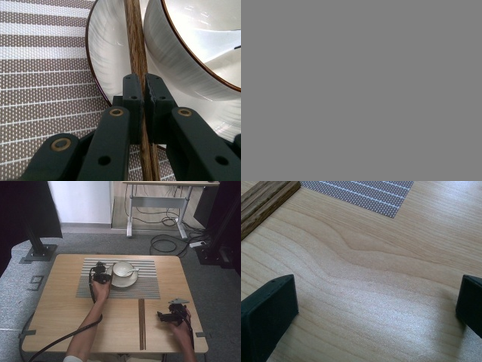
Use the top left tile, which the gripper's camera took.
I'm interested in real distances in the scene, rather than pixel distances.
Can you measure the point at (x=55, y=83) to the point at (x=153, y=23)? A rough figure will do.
About 89 millimetres.

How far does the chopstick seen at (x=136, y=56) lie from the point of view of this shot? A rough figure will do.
About 115 millimetres.

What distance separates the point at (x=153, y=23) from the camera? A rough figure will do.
About 105 millimetres.

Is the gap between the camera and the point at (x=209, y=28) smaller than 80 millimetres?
No.

